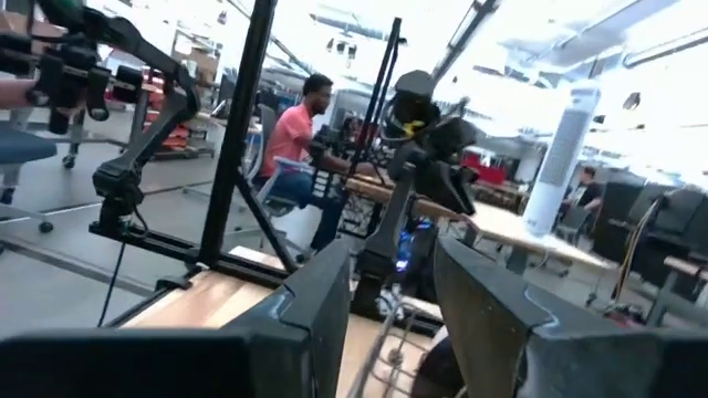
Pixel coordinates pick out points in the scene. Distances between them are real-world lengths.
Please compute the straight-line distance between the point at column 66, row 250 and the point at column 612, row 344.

About 328 centimetres

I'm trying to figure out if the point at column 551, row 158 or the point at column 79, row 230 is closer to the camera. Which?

The point at column 551, row 158

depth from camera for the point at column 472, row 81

About 522 centimetres

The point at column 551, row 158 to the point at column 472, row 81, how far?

About 338 centimetres

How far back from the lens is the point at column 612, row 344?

About 4 centimetres

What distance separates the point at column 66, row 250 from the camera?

About 256 centimetres

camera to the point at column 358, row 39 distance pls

About 539 centimetres

